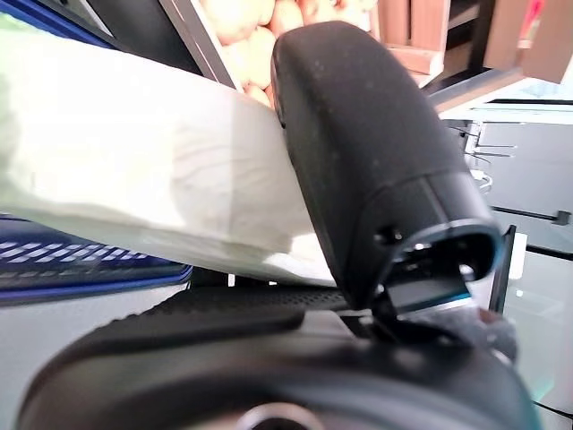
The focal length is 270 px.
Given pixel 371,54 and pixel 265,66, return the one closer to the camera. Pixel 371,54.
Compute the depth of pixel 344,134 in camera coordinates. 62 mm.
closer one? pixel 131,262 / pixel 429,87 Pixel 131,262.
